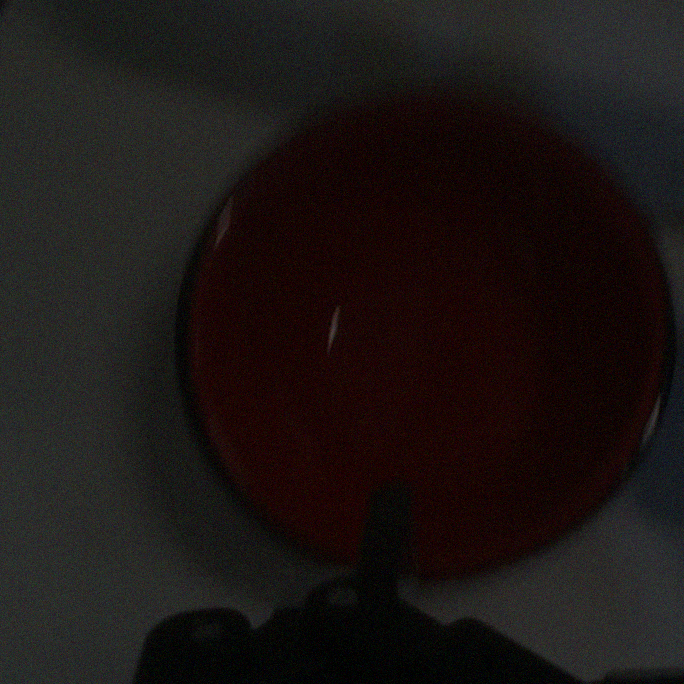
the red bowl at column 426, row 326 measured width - 15.8 centimetres
